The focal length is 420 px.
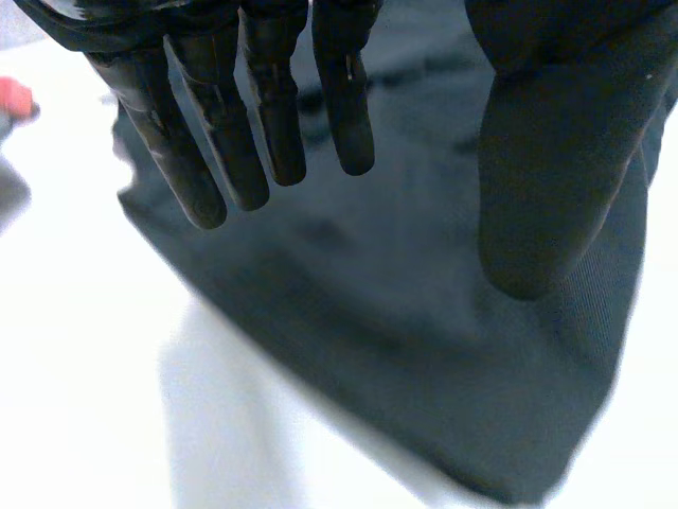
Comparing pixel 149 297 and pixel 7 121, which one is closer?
pixel 149 297

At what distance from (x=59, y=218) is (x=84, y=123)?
0.464 ft

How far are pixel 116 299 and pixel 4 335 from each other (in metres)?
0.055

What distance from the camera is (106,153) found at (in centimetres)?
32.0

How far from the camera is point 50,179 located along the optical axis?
0.298 metres

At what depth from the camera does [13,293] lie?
0.735ft

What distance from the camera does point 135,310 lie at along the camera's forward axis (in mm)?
223

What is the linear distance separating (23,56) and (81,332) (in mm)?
547

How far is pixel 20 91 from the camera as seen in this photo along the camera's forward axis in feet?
1.201

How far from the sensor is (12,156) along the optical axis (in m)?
0.327

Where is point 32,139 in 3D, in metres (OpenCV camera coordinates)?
(-0.259, -0.100, 0.347)

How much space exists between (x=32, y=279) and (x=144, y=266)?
0.195 ft

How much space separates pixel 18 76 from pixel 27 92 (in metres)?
0.170

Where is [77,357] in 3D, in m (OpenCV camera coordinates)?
(-0.132, 0.050, 0.208)

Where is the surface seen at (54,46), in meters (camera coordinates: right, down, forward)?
(-0.403, -0.299, 0.582)

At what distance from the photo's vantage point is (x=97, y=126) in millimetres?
356

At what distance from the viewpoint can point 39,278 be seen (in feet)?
0.755

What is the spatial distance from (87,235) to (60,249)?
0.053ft

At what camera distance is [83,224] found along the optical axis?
0.261m
